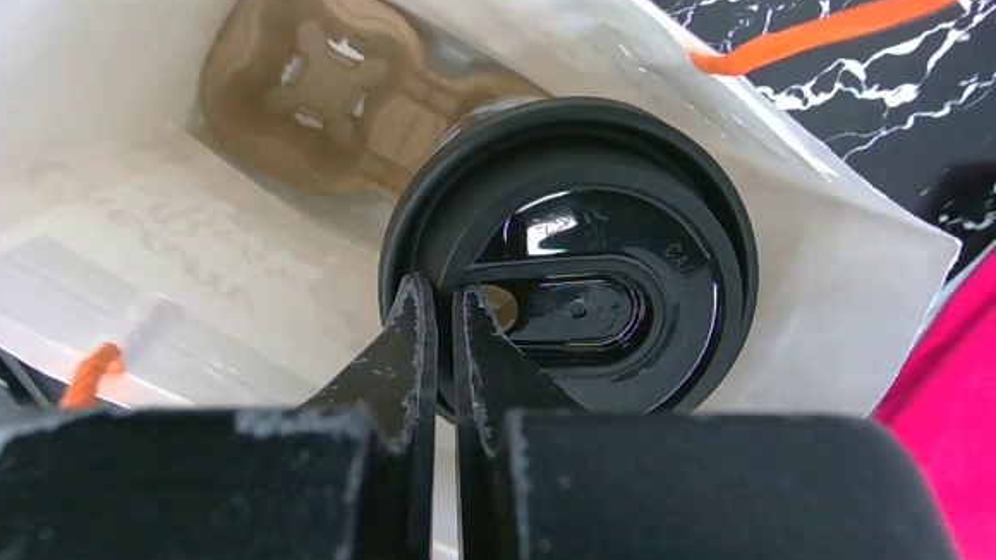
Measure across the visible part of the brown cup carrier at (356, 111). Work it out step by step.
Actual span ~ 10.2 cm
Edges: (313, 191), (406, 20)
Span in pixels = sqrt((406 - 313)**2 + (191 - 20)**2) = 195 px
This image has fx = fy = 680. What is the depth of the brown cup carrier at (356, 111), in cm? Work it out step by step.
Depth = focal length * actual span / span in pixels = 680 * 10.2 / 195 = 35.6 cm
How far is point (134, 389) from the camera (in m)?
0.15
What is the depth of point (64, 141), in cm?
22.2
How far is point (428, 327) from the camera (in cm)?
11.7
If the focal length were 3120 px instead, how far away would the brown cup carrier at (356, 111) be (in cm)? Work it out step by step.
Depth = focal length * actual span / span in pixels = 3120 * 10.2 / 195 = 163.2 cm
